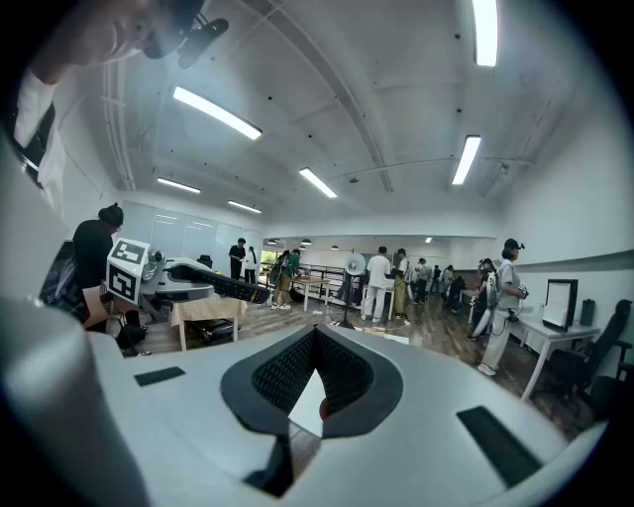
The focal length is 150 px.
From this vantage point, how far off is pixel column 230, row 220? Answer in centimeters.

roughly 539.5 centimeters

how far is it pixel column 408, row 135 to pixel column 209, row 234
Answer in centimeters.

roughly 630.0 centimeters

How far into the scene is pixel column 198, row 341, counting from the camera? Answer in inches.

roughly 63.2 inches

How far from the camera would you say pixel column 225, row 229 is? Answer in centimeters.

roughly 529.5 centimeters

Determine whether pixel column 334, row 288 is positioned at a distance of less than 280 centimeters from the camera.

no

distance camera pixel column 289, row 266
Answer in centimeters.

roughly 366.1 centimeters

